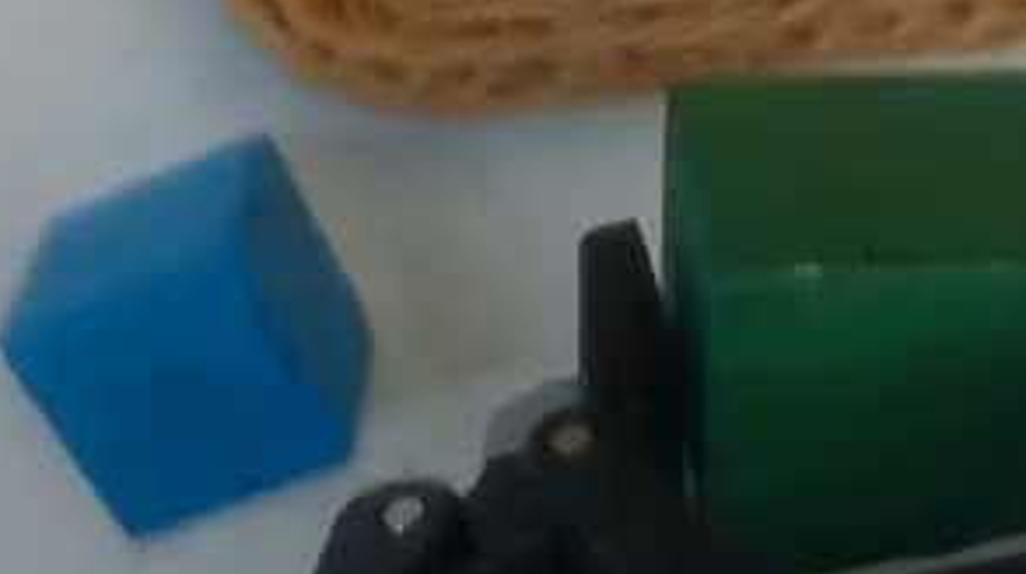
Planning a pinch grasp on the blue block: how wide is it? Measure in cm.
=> 6.7 cm or so.
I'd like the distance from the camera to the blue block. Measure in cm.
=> The camera is 38.3 cm from the blue block.
